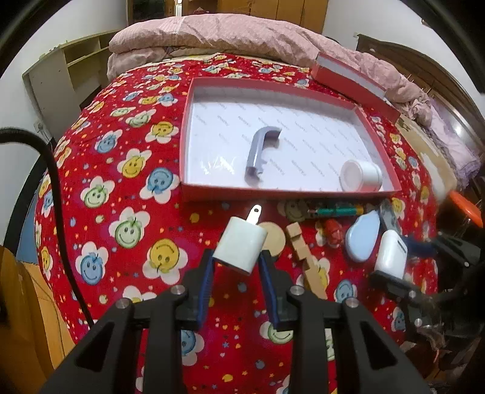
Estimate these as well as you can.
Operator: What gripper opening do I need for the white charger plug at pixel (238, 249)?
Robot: 2.4cm.
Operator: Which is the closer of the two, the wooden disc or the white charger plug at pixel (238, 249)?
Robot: The white charger plug.
